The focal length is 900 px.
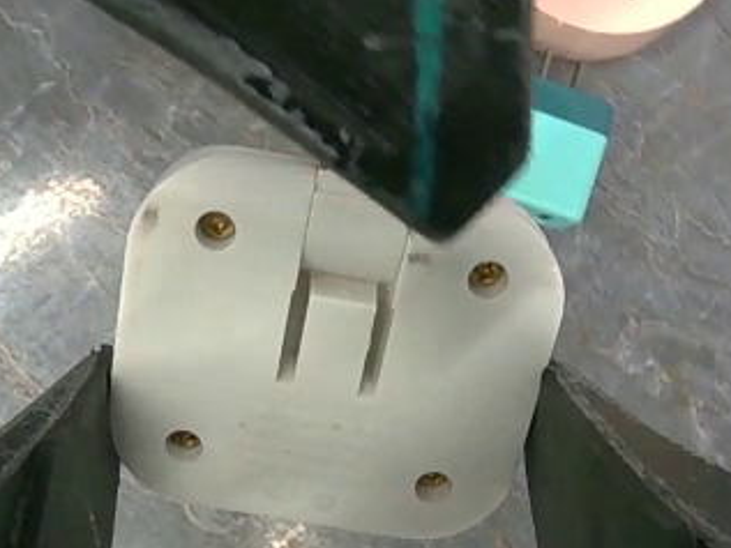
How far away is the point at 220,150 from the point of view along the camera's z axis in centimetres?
13.0

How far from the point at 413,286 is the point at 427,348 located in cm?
1.0

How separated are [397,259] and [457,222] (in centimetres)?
4.5

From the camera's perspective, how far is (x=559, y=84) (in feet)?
1.123

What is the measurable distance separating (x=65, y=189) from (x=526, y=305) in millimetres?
219

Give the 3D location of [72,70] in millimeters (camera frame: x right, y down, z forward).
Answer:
(-103, -72, 313)

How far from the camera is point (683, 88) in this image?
0.350m

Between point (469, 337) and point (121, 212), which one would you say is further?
point (121, 212)

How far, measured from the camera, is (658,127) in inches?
13.65

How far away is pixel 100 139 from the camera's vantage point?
0.312 meters

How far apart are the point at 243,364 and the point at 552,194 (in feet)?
0.646

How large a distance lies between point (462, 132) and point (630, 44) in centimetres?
27.3

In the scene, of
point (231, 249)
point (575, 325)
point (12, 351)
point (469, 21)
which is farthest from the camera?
point (575, 325)

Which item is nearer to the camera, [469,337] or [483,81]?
[483,81]

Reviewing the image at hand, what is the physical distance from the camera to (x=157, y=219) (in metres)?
0.127

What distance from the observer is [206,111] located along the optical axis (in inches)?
12.56

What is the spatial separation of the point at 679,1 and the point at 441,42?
279 millimetres

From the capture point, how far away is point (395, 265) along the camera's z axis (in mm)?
130

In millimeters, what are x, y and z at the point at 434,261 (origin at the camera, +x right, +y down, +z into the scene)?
(10, -2, 130)

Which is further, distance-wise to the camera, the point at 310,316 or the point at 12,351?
the point at 12,351

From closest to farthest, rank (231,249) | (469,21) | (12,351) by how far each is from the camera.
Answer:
(469,21), (231,249), (12,351)

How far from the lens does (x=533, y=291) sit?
132mm

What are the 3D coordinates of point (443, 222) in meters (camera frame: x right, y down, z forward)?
(0.007, -0.005, 0.085)
